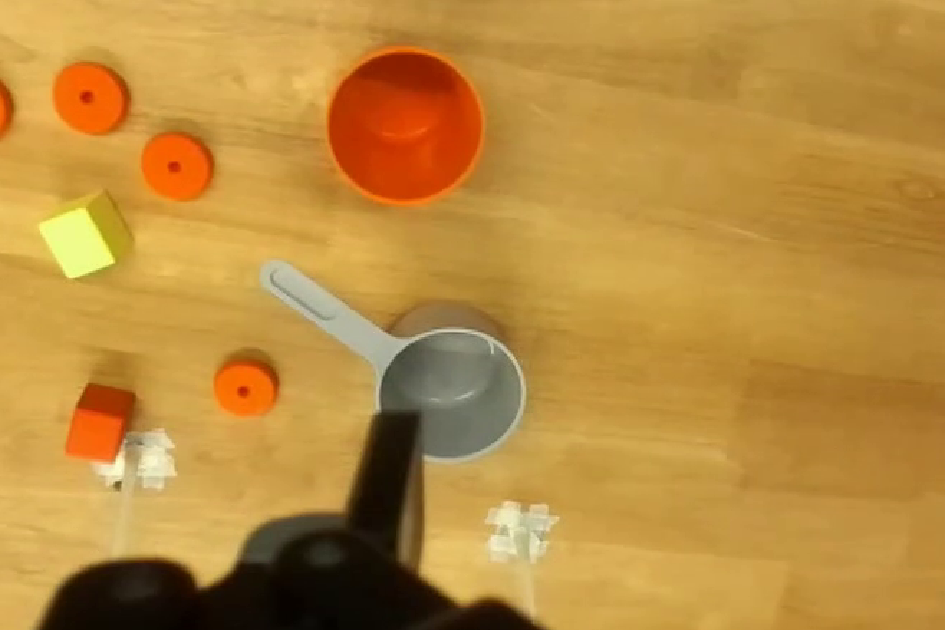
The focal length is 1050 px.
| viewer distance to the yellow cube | 562 millimeters |
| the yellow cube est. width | 40 millimeters |
